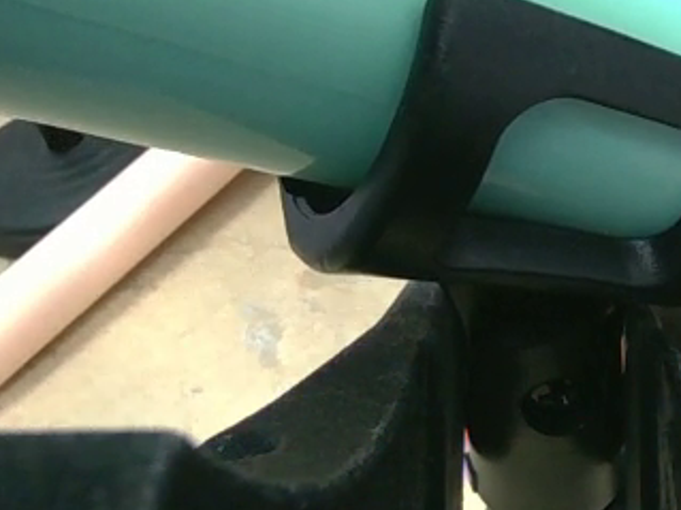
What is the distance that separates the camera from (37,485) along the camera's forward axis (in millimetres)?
38

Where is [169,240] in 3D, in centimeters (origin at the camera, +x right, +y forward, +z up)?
(-7.3, 44.3, 0.8)

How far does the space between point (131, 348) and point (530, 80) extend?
344 mm

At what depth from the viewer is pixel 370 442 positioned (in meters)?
0.077

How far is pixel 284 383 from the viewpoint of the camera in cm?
36.9

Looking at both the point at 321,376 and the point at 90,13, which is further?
the point at 321,376

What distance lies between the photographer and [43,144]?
48.2 centimetres

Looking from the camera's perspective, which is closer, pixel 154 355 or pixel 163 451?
pixel 163 451

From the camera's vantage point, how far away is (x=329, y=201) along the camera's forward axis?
3.34 inches

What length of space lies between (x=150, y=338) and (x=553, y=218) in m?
0.330

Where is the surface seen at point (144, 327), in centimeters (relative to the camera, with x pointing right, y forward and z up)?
(-7.6, 40.8, -2.8)

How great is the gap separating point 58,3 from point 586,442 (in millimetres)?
83

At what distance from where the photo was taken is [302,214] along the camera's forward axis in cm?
8.9

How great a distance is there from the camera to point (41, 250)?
1.326 ft

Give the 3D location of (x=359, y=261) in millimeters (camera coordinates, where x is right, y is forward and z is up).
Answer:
(2, 83, 0)

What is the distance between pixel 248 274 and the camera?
1.367 ft

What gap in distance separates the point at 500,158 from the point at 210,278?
0.347 metres

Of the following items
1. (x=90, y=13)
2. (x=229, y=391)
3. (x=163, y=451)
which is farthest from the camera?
(x=229, y=391)

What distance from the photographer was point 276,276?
1.350 feet

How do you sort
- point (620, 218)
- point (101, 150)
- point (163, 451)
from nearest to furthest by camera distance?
point (163, 451)
point (620, 218)
point (101, 150)

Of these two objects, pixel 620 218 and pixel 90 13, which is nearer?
pixel 90 13
